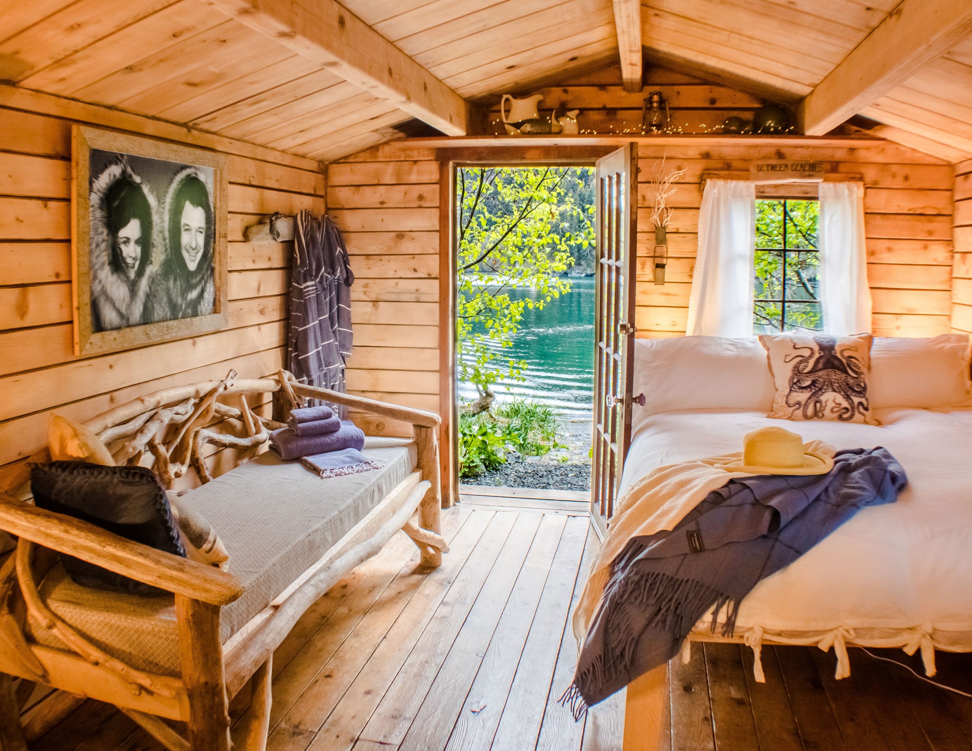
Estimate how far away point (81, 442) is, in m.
2.131
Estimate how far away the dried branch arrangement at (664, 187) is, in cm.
407.0
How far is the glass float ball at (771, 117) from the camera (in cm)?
380.5
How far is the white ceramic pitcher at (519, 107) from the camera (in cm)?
397.3
